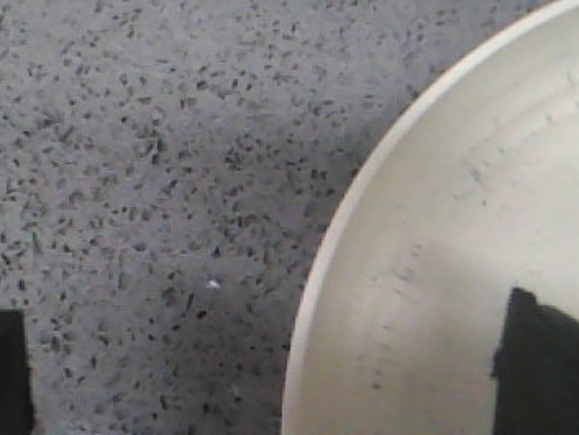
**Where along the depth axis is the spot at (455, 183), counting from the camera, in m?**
roughly 0.183 meters

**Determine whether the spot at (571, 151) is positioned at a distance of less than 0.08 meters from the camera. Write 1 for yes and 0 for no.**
0

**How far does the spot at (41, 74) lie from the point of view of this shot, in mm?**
roughly 202 millimeters

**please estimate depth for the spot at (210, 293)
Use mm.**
roughly 190 millimeters

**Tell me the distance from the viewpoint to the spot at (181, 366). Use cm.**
roughly 18.7 centimeters

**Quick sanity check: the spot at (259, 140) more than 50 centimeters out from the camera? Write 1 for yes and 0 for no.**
0

